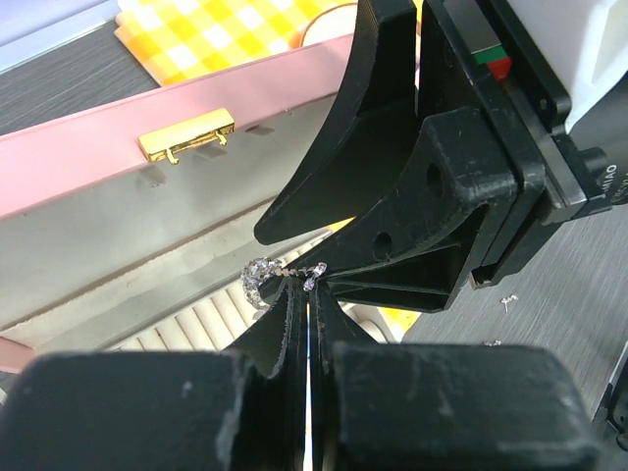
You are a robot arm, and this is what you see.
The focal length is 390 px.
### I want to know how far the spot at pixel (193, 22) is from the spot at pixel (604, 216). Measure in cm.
About 62.1 centimeters.

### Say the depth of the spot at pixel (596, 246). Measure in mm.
About 546 millimeters.

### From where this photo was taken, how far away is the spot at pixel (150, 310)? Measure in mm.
About 265 millimeters.

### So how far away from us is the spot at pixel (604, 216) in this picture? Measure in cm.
About 57.0 centimeters.

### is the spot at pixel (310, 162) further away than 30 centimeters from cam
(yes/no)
No.

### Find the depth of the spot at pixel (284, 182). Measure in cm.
About 25.1 centimeters.

